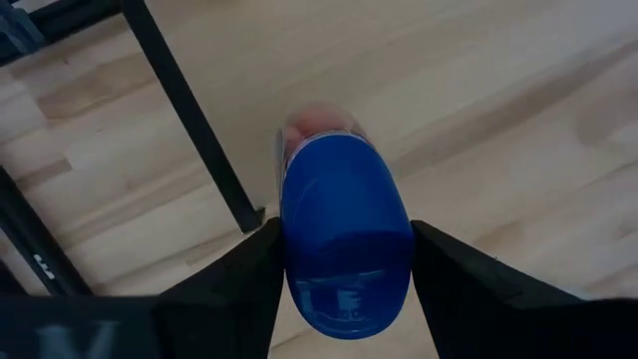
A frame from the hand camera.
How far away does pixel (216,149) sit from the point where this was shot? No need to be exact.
Roughly 6 in from the viewpoint.
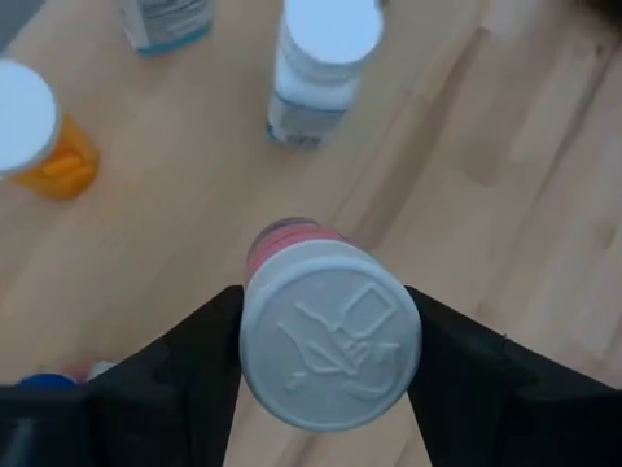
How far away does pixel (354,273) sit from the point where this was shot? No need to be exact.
Roughly 3 in from the viewpoint.
